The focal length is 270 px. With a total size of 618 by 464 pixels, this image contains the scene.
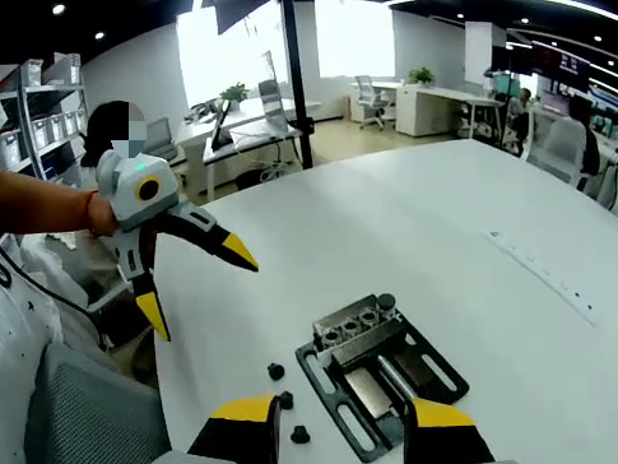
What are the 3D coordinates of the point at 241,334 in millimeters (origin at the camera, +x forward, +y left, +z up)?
(325, 90, -130)

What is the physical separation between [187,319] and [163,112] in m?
4.423

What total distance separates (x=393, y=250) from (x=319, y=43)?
15.443ft

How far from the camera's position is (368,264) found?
15.83 inches

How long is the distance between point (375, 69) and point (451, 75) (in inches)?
72.40

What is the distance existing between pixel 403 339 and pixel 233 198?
21.49 inches

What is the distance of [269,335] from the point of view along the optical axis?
0.319 m

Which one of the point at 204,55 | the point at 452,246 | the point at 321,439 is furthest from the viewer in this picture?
the point at 204,55

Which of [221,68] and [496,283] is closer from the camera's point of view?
[496,283]

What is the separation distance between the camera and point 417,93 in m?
3.069

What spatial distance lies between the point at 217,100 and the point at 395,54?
3403 mm

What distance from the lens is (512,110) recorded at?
2774 millimetres

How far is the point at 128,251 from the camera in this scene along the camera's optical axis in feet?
0.766

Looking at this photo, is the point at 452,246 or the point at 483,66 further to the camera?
the point at 483,66

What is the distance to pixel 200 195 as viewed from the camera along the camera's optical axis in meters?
2.661

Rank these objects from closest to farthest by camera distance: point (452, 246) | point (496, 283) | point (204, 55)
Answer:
point (496, 283)
point (452, 246)
point (204, 55)

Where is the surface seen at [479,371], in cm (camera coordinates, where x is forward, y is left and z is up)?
(22.9, -19.1, -15.2)

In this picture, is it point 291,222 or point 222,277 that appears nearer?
point 222,277

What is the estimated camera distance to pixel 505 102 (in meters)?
2.766

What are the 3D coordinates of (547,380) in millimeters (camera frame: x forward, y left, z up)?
(188, -280, -164)

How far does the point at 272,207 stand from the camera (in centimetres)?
59.6

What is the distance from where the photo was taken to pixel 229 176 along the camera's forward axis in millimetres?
2695

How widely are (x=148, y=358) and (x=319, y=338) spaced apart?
4.116 feet
